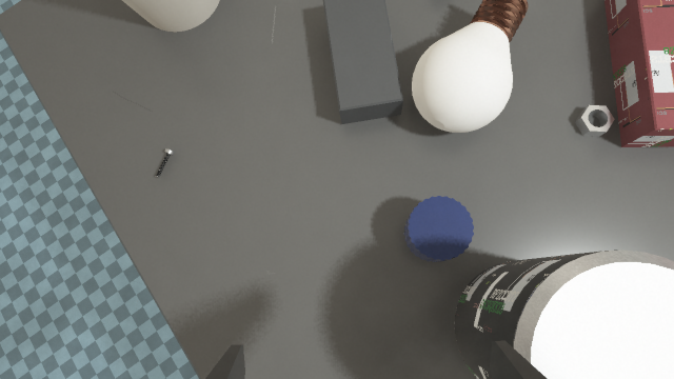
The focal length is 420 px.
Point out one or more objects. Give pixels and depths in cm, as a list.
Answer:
- bolt (164, 161): 26.9 cm
- block (362, 60): 24.9 cm
- bulb (469, 70): 21.1 cm
- can (574, 315): 13.2 cm
- nut (598, 113): 25.0 cm
- cap (438, 228): 21.9 cm

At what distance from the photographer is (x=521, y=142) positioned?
0.255 m

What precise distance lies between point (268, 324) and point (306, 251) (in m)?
0.048

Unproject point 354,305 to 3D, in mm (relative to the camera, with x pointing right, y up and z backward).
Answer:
(10, -68, -245)

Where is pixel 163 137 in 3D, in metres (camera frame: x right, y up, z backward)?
(-0.114, 0.034, -0.277)

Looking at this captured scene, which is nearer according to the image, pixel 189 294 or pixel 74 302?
pixel 189 294

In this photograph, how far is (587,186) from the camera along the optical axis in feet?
0.809

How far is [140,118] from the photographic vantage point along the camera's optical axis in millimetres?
281

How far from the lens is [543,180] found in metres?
0.249

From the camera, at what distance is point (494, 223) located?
24.7 centimetres

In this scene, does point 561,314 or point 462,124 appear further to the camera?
point 462,124

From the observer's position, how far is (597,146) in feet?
0.822

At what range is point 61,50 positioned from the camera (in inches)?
11.71

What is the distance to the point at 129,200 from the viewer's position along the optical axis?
0.270 metres

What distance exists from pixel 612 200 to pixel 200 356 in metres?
0.256

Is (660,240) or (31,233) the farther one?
(31,233)

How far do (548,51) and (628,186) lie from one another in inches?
3.76

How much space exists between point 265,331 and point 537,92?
0.220 m
